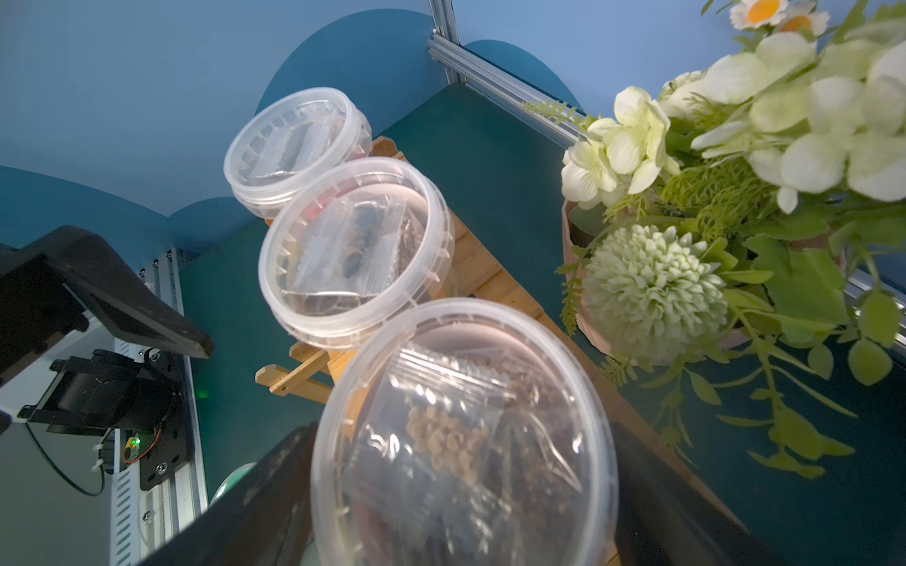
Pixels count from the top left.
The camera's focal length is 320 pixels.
the container at [309, 132] fingertip range (millimetres)	143
TCP vertical move in camera frame for the lid at [356, 250]	up
the lid at [356, 250] L/R	left
gripper advance to level with the lid at [356, 250] (millimetres)	40
